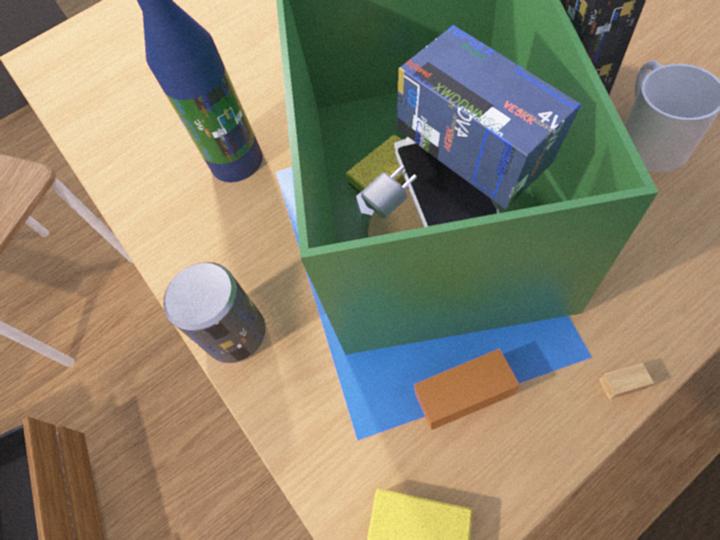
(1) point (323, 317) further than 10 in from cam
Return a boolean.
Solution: true
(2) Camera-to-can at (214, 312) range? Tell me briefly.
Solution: The can at (214, 312) sits about 19.5 in away.
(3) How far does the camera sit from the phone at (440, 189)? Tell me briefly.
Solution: 19.9 in, roughly.
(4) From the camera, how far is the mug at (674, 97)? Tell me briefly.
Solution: Its depth is about 24.8 in.
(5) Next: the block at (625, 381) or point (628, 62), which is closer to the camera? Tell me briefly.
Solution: Looks like the block at (625, 381).
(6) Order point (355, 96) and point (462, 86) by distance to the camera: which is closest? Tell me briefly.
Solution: Point (462, 86) is closest.
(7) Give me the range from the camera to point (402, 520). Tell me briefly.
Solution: Approximately 18.4 in.
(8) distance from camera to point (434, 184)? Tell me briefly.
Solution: Its depth is about 20.1 in.
